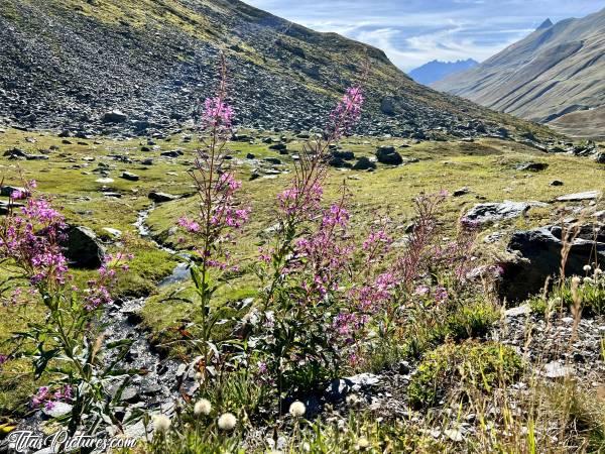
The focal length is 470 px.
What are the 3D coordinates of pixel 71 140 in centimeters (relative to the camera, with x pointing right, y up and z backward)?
(-3790, 1412, -7694)

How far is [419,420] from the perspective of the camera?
19.7 ft

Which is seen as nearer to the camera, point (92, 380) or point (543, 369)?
point (543, 369)

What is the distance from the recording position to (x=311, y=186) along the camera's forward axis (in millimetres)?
7430

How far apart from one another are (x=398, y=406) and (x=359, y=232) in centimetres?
2026

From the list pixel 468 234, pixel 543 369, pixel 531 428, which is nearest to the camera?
pixel 531 428

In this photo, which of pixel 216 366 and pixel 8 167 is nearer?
pixel 216 366

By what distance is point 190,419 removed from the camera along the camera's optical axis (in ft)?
17.6

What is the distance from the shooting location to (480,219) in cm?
2308

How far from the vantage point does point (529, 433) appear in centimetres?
399

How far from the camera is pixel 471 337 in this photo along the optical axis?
7.82 m

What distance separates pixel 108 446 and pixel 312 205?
4454mm

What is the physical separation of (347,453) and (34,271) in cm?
514

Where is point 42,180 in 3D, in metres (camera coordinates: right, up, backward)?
(-28.32, 5.11, -51.25)

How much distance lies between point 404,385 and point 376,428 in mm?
2121

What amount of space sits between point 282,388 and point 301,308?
1.31 m

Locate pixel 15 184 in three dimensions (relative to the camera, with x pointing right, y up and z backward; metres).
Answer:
(-25.02, 3.74, -40.97)

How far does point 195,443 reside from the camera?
170 inches

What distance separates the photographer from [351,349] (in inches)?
346

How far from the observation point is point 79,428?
635 cm

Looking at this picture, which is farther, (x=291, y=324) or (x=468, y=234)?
(x=468, y=234)

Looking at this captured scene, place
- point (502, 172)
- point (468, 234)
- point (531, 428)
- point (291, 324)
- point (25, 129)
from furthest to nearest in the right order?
point (25, 129) > point (502, 172) > point (468, 234) > point (291, 324) > point (531, 428)

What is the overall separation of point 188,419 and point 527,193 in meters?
30.4
